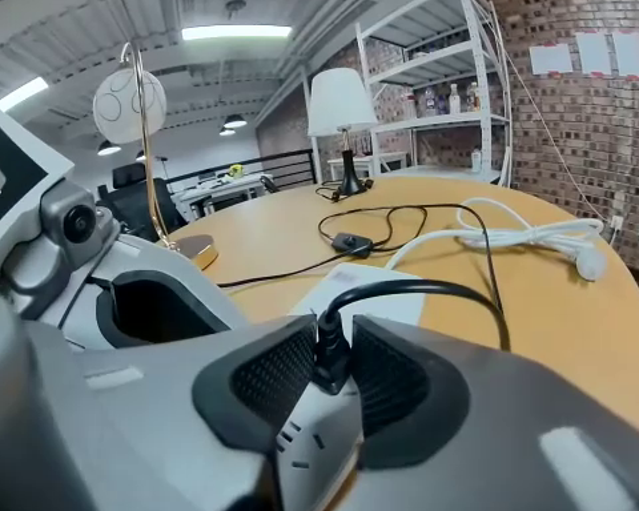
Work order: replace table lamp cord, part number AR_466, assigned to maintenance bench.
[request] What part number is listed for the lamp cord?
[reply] AR_466
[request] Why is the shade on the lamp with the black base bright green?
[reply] It isn't green; that shade is white.
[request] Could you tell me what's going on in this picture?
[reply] A robot gripper holds the end of a black cable over a white socket unit at a round table, in a workshop-like room.
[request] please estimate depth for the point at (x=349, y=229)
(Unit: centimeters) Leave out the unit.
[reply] 34.3
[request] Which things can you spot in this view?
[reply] I can see two lamps, black and white cables, a wooden table, metal shelves with bottles, and a brick wall.
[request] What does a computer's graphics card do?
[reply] It processes and renders the images shown on the screen.
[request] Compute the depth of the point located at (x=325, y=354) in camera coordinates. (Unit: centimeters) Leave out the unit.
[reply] 9.9
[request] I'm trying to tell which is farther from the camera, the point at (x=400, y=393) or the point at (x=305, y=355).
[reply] point at (x=305, y=355)
